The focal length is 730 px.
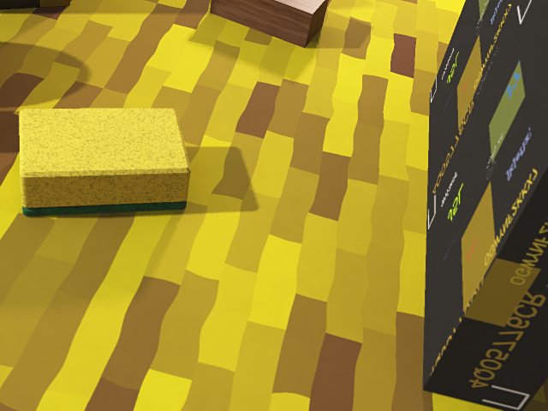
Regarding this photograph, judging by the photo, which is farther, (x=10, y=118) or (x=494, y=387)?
(x=10, y=118)

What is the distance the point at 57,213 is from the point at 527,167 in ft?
0.866

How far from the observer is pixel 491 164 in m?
0.359

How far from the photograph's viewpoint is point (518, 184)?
0.310m

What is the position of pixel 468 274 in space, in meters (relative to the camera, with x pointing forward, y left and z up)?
(0.351, -0.094, -0.033)

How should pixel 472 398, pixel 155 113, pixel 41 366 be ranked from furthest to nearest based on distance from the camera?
1. pixel 155 113
2. pixel 472 398
3. pixel 41 366

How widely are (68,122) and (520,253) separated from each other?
273mm

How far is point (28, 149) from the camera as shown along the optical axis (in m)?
0.418

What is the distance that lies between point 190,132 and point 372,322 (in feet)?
0.622

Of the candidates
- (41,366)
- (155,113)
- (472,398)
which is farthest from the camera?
(155,113)

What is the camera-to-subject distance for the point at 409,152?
53.6 cm

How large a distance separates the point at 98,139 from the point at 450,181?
21.2cm

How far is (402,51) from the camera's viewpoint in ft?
2.111

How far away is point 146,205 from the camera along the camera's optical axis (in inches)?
17.39

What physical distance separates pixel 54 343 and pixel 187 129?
0.195m

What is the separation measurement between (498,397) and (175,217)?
0.691 feet

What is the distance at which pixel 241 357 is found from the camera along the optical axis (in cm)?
38.0

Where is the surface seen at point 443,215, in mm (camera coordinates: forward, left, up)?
(438, -101, -6)

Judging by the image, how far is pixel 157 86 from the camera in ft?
1.779

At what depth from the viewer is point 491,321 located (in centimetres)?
34.1

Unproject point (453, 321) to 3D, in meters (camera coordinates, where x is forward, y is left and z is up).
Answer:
(0.358, -0.088, -0.057)

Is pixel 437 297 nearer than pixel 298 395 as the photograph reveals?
No

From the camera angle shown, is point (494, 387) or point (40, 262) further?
point (40, 262)
